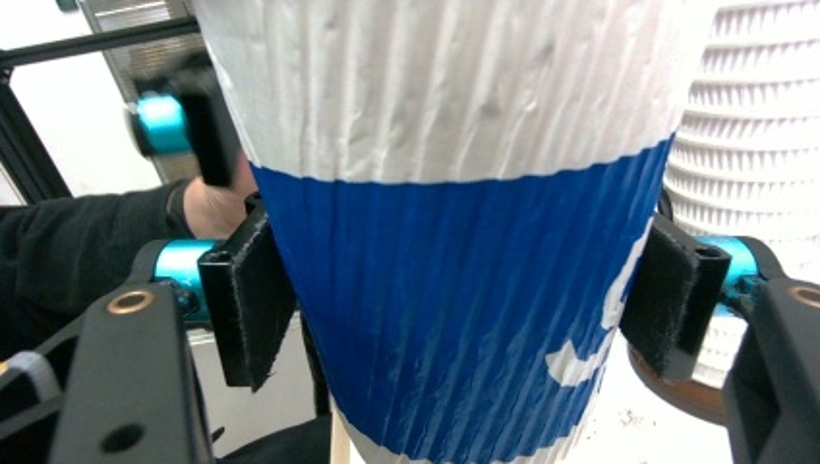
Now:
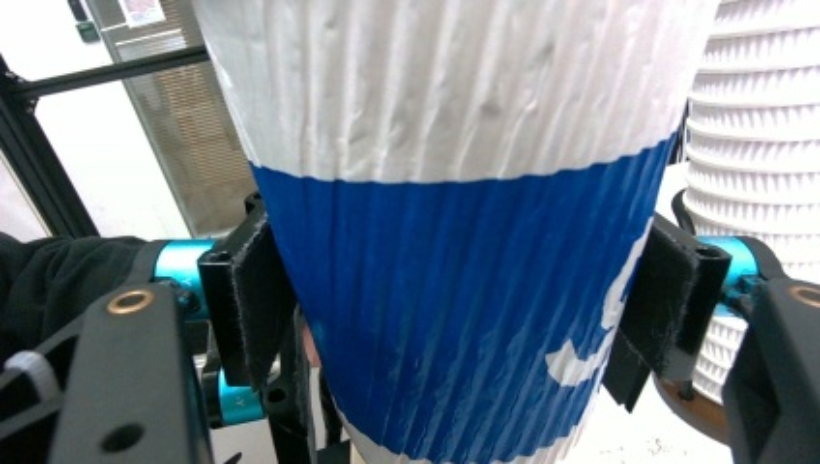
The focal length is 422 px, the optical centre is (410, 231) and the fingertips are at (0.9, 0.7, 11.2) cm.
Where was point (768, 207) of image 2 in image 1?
[748, 185]
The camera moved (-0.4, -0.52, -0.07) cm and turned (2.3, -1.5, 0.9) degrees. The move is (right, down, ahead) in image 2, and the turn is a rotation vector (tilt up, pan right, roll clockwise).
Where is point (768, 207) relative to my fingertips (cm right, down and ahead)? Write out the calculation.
Same point in image 1: (748, 185)
Lens distortion: small
Corrected for the turn = (748, 185) rotated by (-2.3, 1.5, -0.9) degrees = (765, 196)
Shift in y = 196 - 207 = -11 px
Pixels from centre = 196 - 231 = -35 px
Depth = (focal length * move down - pixels from centre * move ahead) / shift = (422 * (-0.52) - (-35) * (-0.07)) / (-11) = (-219.44 - 2.45) / (-11) = -221.89 / (-11) = 20.2 cm
Right of the camera ≈ 17.4 cm
Down from the camera ≈ -1.1 cm
From the fingertips = (right, down, depth) - fingertips = (17.4, -1.1, 20.2) - (0.9, 0.7, 11.2) = (16.5, -1.8, 9.0) cm
Would closing now pinch that exact spot? no
